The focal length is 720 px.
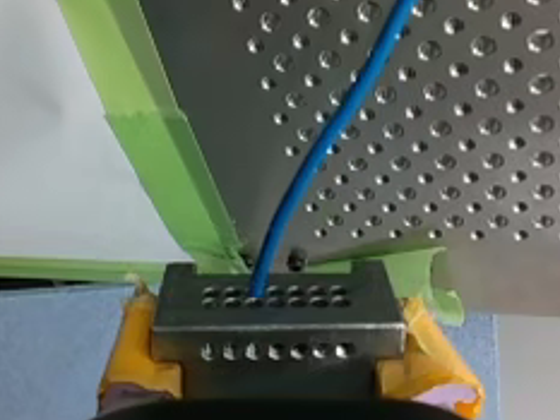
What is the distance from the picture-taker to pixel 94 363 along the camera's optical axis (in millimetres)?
541

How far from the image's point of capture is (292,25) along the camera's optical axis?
11.46 inches

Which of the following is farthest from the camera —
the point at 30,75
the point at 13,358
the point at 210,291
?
the point at 13,358

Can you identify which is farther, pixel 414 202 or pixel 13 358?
pixel 13 358

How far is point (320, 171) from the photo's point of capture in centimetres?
35.2

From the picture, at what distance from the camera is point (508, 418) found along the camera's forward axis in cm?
55.3

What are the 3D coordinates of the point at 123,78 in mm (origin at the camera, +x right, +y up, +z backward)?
(-72, 61, -335)

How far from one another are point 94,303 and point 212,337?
411mm

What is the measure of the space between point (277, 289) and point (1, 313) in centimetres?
45.3

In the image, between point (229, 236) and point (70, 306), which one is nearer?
point (229, 236)

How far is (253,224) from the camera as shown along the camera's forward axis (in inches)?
15.61

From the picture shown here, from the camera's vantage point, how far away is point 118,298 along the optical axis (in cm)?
49.9

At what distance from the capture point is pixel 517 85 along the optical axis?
28.8 centimetres

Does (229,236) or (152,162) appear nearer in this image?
(152,162)

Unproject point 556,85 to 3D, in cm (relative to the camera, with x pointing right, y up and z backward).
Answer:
(10.7, 4.8, -28.4)

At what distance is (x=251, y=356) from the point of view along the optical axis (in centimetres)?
11.8

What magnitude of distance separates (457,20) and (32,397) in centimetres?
45.5

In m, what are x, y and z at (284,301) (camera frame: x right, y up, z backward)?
(0.001, -0.015, -0.122)

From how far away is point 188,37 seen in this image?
30.9cm

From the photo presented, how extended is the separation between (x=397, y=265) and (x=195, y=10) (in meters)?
0.172

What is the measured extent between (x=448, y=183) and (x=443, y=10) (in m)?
0.092

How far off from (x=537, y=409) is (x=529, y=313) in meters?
0.172

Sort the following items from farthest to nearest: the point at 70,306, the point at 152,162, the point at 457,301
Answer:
the point at 70,306
the point at 457,301
the point at 152,162
